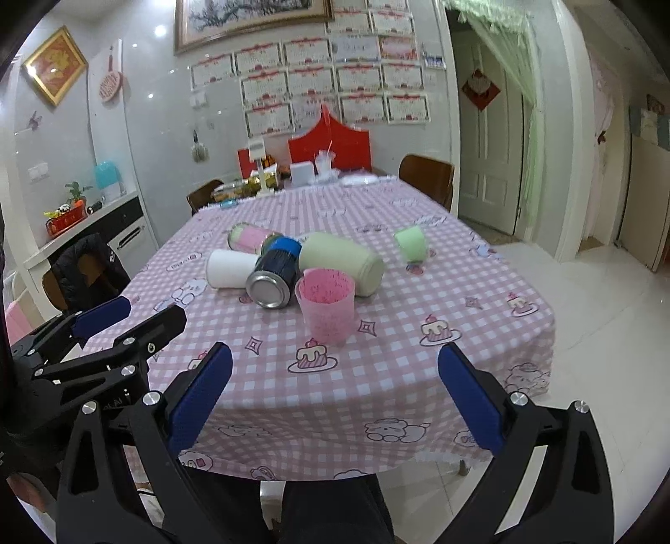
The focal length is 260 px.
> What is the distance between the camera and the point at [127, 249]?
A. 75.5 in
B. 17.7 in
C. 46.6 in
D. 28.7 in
C
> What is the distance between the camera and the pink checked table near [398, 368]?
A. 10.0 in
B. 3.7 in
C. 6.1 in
A
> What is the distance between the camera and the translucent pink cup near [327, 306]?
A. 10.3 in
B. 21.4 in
A
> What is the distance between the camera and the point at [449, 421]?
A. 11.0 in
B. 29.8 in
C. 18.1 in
A
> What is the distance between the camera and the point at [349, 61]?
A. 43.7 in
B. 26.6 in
A
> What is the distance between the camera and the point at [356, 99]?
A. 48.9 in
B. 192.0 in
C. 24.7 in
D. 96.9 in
A
